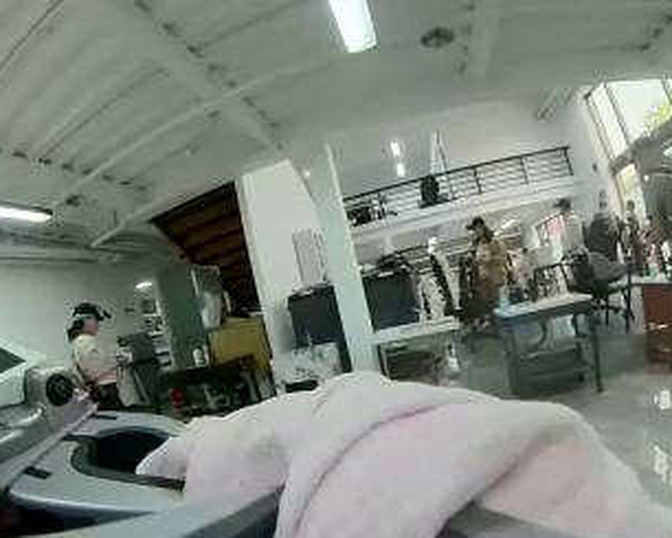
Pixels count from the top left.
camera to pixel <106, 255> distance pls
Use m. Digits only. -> 4.041
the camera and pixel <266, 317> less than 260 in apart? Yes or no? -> Yes
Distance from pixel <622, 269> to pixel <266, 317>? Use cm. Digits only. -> 346.9
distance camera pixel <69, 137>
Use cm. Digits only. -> 218.2
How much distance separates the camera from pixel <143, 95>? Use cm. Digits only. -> 212.1
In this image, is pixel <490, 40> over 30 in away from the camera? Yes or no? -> Yes
